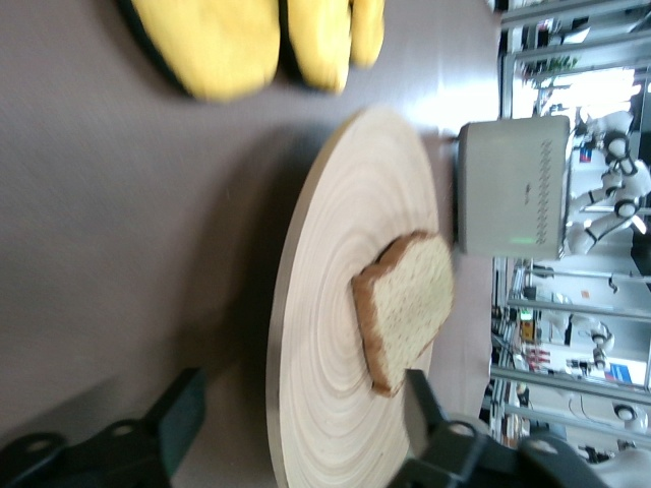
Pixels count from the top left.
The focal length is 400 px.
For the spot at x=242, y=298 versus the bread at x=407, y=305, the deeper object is the bread at x=407, y=305.
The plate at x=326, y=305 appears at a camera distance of 27.7 cm.
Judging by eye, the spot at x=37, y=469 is 9.2 cm from the camera.
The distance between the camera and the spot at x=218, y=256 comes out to 20.0 cm.
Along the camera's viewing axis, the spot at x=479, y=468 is 9.9 cm out.
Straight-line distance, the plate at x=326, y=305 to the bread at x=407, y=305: 10.8 cm.
